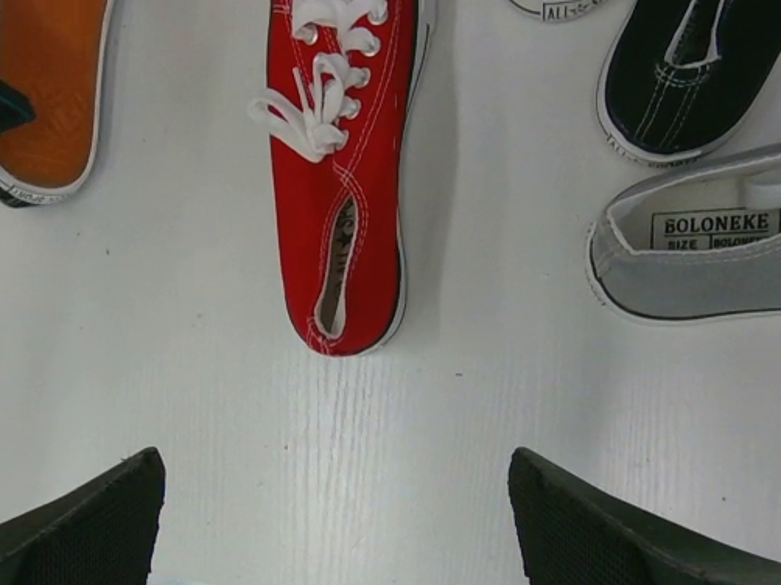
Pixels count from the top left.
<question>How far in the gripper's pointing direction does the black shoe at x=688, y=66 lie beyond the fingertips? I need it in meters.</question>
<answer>Roughly 0.136m.</answer>
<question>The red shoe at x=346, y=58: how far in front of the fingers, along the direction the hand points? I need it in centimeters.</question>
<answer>Looks like 22.4cm.</answer>
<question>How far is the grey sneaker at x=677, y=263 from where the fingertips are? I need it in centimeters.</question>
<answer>It's 16.3cm.</answer>
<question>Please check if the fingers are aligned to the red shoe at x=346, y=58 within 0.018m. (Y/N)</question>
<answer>Y</answer>
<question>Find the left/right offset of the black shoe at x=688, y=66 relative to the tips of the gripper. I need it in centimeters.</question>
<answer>About 12.4cm right.</answer>
